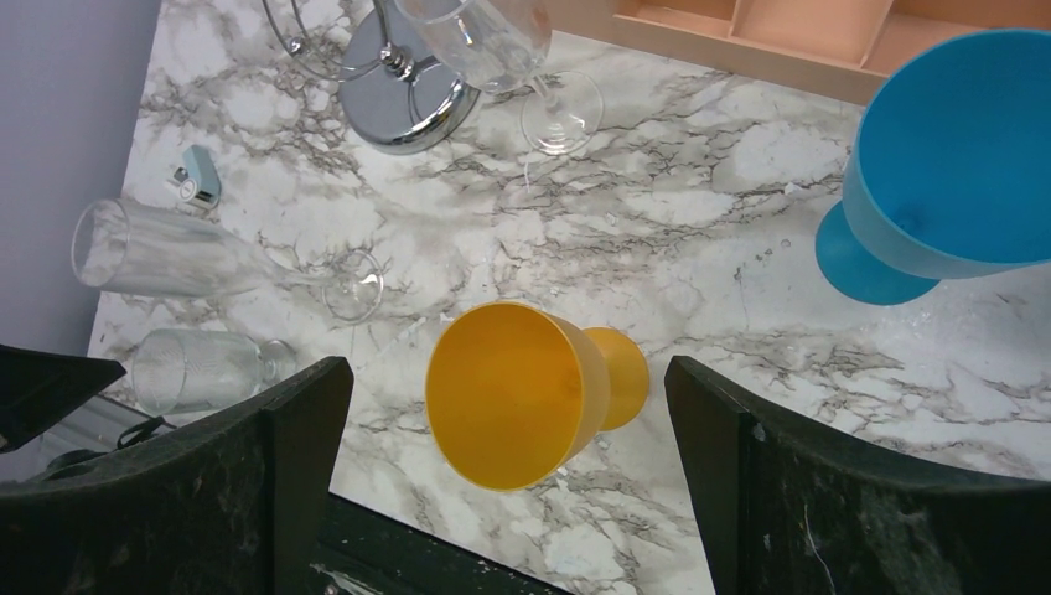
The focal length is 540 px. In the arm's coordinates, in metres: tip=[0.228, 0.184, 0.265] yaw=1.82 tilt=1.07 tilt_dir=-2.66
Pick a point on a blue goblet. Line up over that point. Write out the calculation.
Blue goblet: at (954, 149)
Spot straight below the gripper: (663, 376)
Error right in the image ~ 0.144 m
Error up in the image ~ 0.090 m
Image right, in the arm's axes = (cos(yaw), sin(yaw)) = (cos(1.82), sin(1.82)) = (-0.247, 0.969)
Image up, in the arm's axes = (-sin(yaw), cos(yaw)) = (-0.969, -0.247)
Move = error right * image right + error up * image up = 0.144 * (-0.247, 0.969) + 0.090 * (-0.969, -0.247) = (-0.123, 0.117) m
Goal = tip + move = (0.228, 0.184) + (-0.123, 0.117) = (0.105, 0.301) m
Length of the move = sqrt((-0.123)**2 + 0.117**2) = 0.170 m
Already lined up (within 0.02 m)? 0.170 >= 0.02, so no
